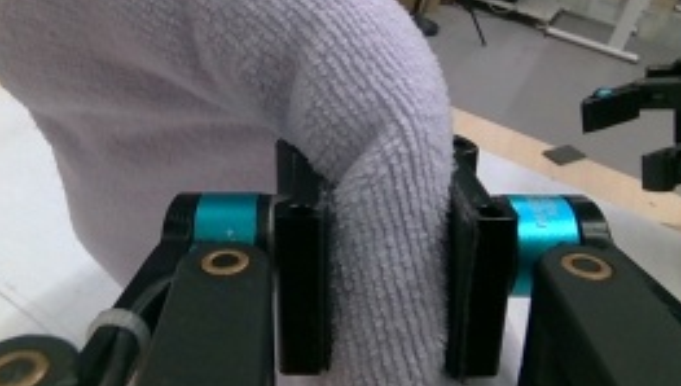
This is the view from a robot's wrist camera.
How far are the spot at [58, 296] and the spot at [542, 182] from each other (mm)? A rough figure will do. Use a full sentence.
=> As the crow flies, the spot at [58, 296] to the spot at [542, 182] is 354 mm.
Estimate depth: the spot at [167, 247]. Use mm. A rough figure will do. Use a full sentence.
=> The depth of the spot at [167, 247] is 80 mm.
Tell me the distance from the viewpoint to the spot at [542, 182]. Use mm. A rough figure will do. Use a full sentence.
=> The camera depth at the spot at [542, 182] is 453 mm.
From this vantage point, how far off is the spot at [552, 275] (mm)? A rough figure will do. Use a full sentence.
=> The camera sees the spot at [552, 275] at a depth of 71 mm.
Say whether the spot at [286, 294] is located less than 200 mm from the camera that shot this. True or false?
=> true
